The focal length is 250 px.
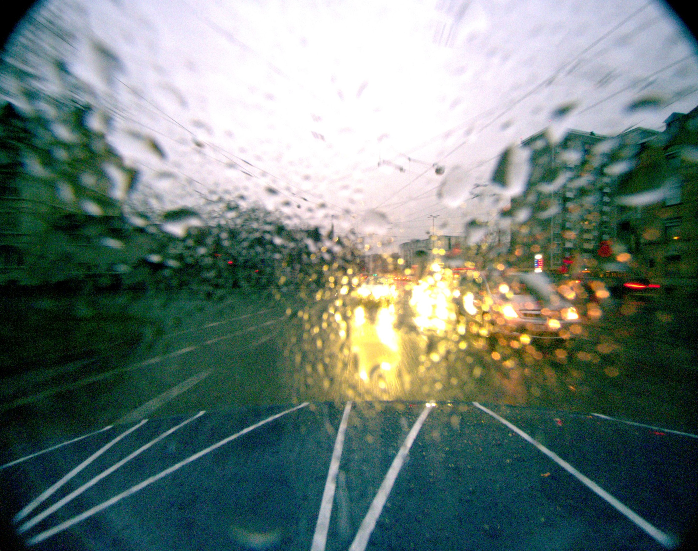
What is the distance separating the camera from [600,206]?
71.2 metres

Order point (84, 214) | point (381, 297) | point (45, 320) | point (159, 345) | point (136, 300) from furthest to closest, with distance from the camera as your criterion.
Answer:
point (84, 214), point (136, 300), point (381, 297), point (45, 320), point (159, 345)

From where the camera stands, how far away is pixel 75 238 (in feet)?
95.6

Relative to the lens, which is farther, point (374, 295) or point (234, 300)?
point (234, 300)

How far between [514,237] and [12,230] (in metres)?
102

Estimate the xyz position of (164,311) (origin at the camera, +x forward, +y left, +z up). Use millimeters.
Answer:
(11051, 8403, -1478)

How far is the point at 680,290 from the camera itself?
2325 cm

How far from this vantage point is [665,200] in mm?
24325

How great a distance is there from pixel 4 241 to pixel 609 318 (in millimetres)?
47626

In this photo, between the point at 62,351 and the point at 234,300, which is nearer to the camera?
the point at 62,351

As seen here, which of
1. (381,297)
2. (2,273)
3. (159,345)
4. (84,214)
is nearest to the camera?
(159,345)

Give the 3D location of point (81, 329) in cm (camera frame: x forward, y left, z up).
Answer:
(668, 732, -141)

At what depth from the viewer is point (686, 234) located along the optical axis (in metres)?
22.9

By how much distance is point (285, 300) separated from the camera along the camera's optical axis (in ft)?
48.3

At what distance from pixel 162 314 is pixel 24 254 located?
34.6 meters

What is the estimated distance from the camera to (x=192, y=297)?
16499mm

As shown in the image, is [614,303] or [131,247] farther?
[131,247]

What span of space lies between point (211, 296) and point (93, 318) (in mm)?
9030

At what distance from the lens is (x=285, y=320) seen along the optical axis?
28.4ft

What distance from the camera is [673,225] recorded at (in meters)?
23.8

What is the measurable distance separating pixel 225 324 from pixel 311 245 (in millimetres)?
23750

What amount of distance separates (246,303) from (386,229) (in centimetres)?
1304

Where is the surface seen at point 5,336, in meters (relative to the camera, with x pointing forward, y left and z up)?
(5.79, 8.15, -1.37)
